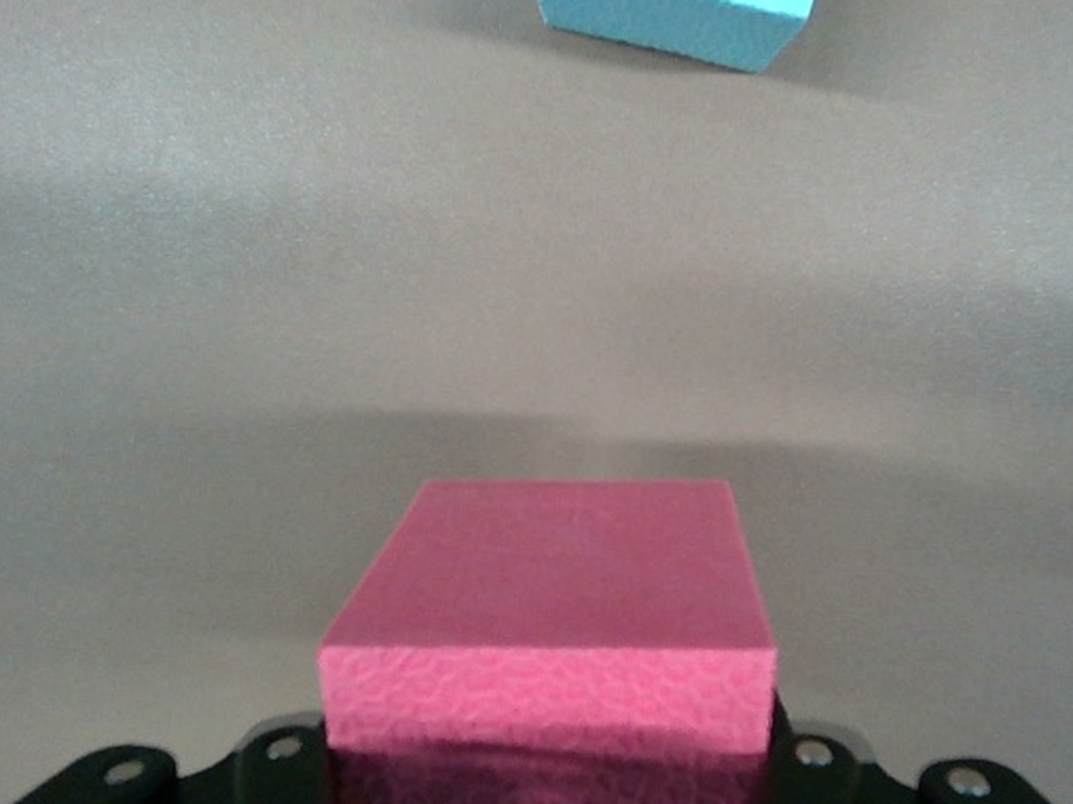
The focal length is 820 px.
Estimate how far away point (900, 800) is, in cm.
11.1
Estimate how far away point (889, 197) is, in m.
0.226
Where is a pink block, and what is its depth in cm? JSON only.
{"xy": [547, 665], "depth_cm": 10.8}
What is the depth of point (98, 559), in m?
0.240
